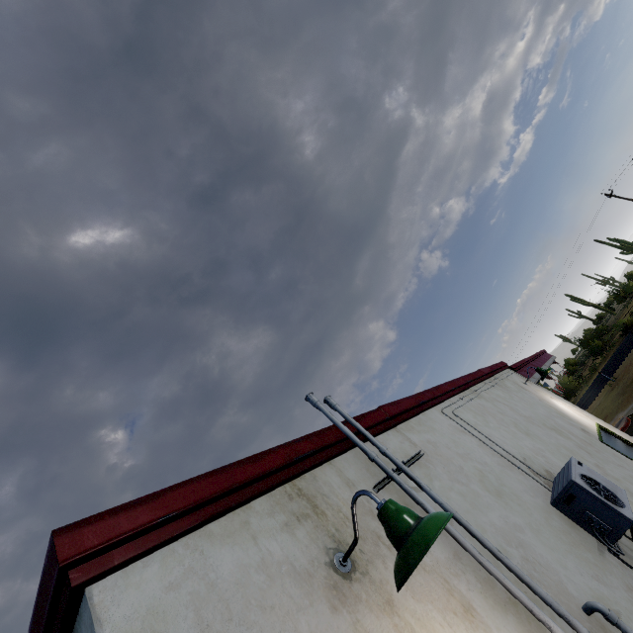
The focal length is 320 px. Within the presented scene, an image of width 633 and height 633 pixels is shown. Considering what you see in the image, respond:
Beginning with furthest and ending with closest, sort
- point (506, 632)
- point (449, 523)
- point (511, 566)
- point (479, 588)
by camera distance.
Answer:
point (449, 523) > point (511, 566) > point (479, 588) > point (506, 632)

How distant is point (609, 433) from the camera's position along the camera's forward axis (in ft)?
25.1

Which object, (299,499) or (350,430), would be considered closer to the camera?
(299,499)

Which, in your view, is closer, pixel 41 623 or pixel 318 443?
pixel 41 623

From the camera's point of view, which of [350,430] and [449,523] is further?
[350,430]

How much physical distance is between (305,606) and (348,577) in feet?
1.11

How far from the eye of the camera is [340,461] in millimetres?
2729

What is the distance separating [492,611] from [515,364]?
10.1 metres

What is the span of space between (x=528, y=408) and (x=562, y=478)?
132 inches

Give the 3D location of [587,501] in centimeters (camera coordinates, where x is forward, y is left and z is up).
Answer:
(320, -274, -187)

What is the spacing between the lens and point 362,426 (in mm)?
3207

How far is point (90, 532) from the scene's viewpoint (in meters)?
1.45

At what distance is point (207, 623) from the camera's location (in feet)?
4.58

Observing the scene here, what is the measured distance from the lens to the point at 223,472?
80.4 inches

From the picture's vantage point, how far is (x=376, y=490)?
101 inches

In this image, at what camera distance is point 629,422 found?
1561 cm

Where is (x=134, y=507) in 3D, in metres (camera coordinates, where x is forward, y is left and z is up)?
(1.63, 0.94, -0.98)

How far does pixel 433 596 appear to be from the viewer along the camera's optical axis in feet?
6.38

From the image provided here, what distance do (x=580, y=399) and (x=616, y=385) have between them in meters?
12.4

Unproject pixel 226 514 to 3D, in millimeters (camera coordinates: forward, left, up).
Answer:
(1876, 536, -1175)

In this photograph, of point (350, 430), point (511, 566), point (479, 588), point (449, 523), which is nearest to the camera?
point (479, 588)

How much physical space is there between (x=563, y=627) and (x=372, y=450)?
1.65 meters

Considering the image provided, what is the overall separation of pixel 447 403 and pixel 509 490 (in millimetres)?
1671
